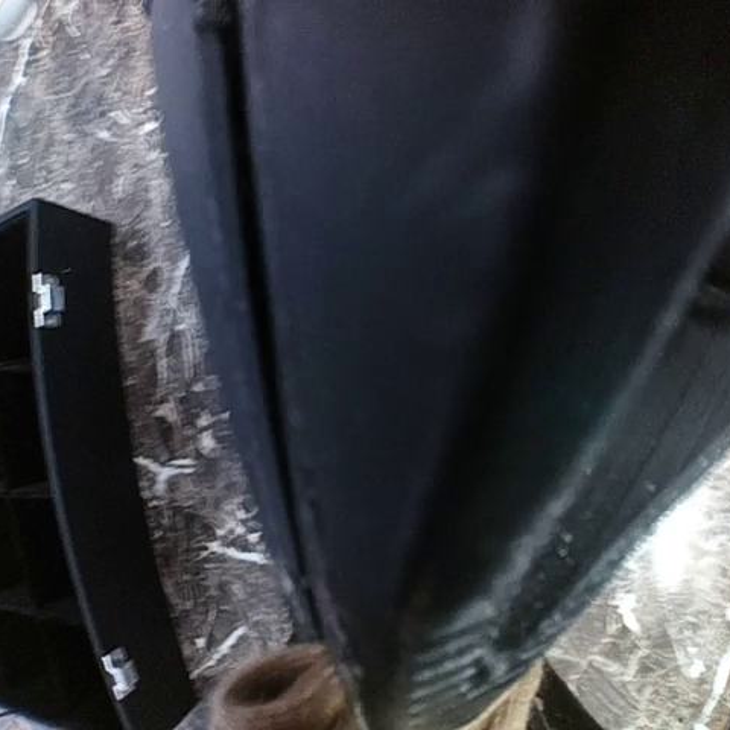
Question: How far into the scene is the black case seen at (x=35, y=533), counting from the camera?
Answer: About 0.292 m.

Question: How big is the sideways gap from the hand to the black case seen at (x=35, y=533), and which way?
Answer: 0.255 m to the left.

